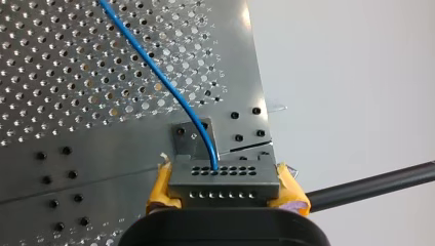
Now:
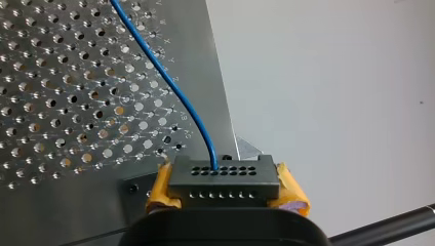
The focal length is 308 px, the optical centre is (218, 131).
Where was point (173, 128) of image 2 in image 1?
[213, 84]
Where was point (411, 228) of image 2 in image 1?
[415, 178]
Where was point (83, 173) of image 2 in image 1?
[142, 118]
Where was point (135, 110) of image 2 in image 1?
[183, 68]
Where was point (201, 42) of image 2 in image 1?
[237, 11]
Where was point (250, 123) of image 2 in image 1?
[276, 82]
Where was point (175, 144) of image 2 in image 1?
[214, 96]
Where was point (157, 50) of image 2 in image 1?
[201, 18]
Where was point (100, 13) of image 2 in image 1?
out of view
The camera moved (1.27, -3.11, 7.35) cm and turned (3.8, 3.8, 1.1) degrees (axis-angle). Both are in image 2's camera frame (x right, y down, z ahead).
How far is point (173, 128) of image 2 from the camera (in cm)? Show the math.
Match in image 1: (213, 84)
Lens distortion: small
With the camera's turn undone = (213, 84) rotated by (-3.8, -3.8, -1.1) degrees = (192, 105)
Shift in y = 105 − 128 = -23 px
Pixels from centre = 105 − 131 = -26 px
Depth = (focal length × move down − pixels from centre × move ahead) ÷ shift = (308 × (-3.11) − (-26) × 7.35) ÷ (-23) = (-957.88 − (-191.1)) ÷ (-23) = -766.78 ÷ (-23) = 33.3 cm
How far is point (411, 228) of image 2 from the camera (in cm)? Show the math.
Match in image 1: (415, 178)
Lens distortion: small
With the camera's turn undone = (415, 178) rotated by (-3.8, -3.8, -1.1) degrees = (390, 193)
Shift in y = 193 − 228 = -35 px
Pixels from centre = 193 − 131 = 62 px
Depth = (focal length × move down − pixels from centre × move ahead) ÷ shift = (308 × (-3.11) − 62 × 7.35) ÷ (-35) = (-957.88 − 455.7) ÷ (-35) = -1413.58 ÷ (-35) = 40.4 cm
